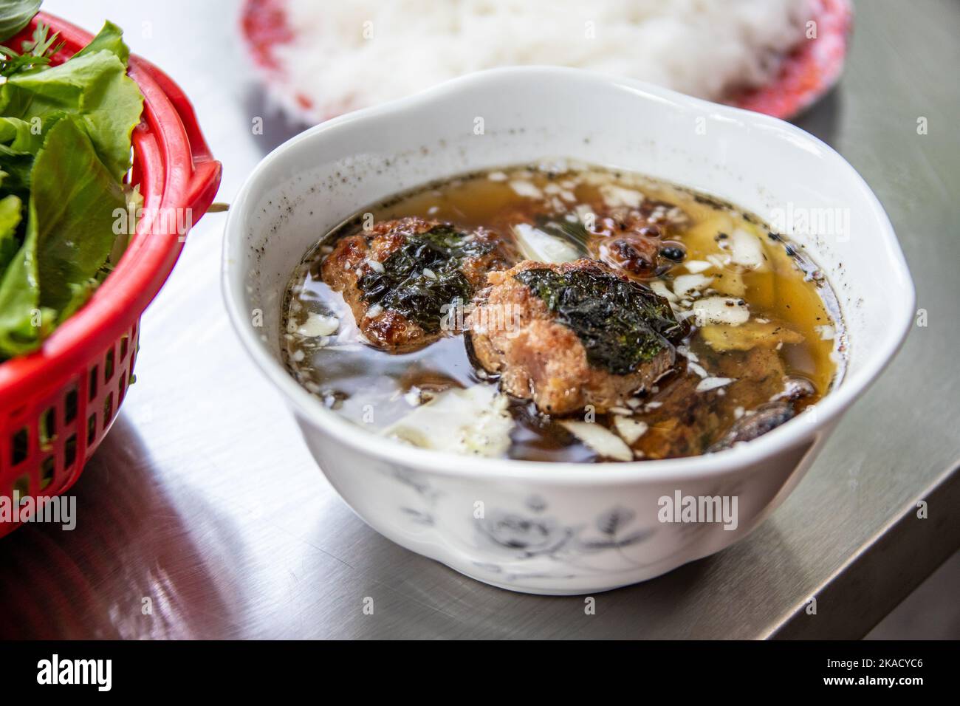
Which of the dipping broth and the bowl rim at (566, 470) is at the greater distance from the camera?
It's the dipping broth.
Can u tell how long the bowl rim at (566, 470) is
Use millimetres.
131mm, roughly.
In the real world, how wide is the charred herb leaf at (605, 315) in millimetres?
It's about 19mm across.
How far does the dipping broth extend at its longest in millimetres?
I'd put the dipping broth at 122mm.
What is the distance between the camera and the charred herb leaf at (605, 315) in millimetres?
I'd say 300mm.
